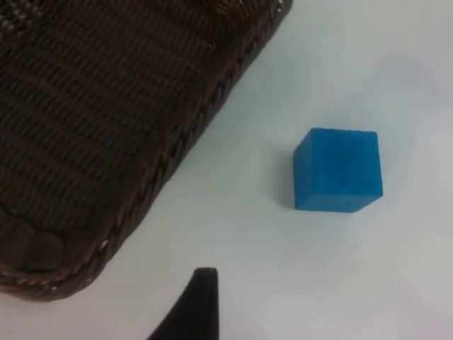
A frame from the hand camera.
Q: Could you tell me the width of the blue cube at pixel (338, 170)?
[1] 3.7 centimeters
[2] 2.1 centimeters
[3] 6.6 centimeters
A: 3
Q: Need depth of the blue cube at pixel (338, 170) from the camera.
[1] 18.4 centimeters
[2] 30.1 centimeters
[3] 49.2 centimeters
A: 2
